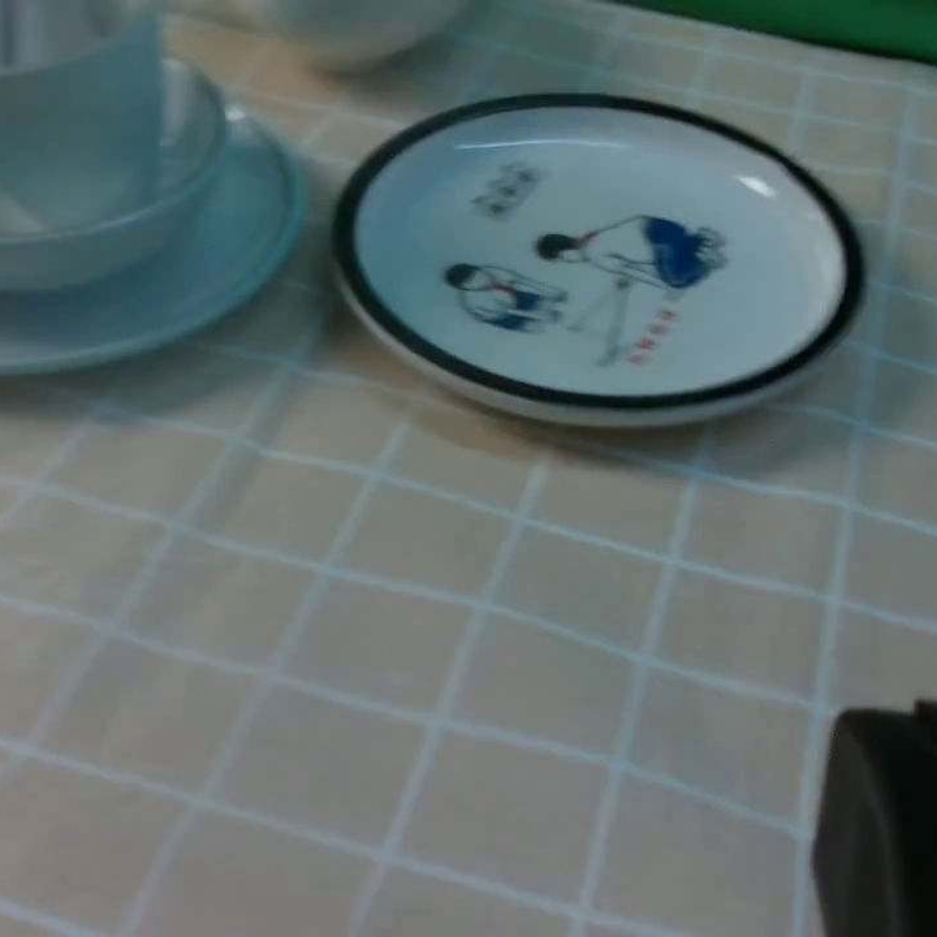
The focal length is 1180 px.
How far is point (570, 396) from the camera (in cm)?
37.1
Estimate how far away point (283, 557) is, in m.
0.35
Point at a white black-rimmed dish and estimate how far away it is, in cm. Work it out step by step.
Location: (601, 268)
Opposite edges: (337, 260), (862, 260)
Size in the image = 862 - 337 = 525 px
True size ~ 19.0 cm
Distance = focal length * true size / size in the image = 1180 * 19.0 / 525 = 42.7 cm
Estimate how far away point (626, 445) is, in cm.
39.0
